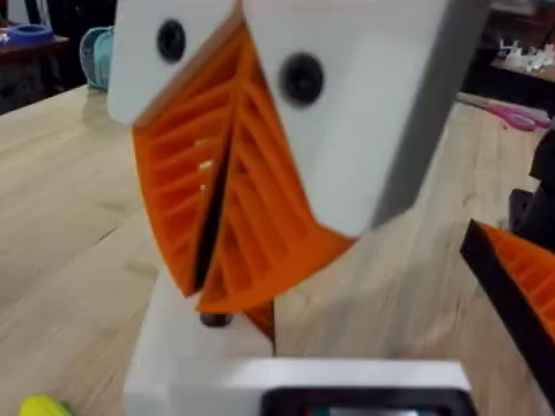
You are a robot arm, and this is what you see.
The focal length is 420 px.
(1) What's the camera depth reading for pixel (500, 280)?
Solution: 18.9 cm
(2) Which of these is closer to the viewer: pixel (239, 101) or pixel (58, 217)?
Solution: Pixel (239, 101)
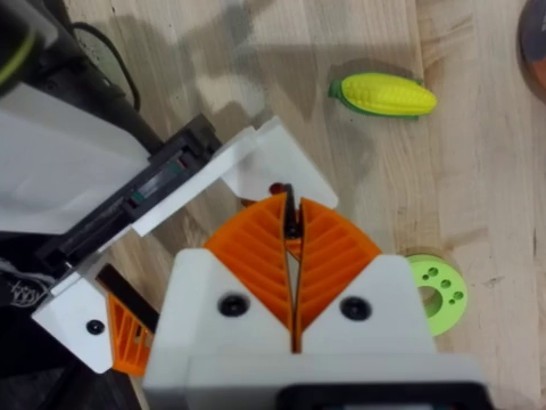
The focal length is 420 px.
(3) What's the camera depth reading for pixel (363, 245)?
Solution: 14.4 cm
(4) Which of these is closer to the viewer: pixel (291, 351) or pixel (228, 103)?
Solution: Pixel (291, 351)
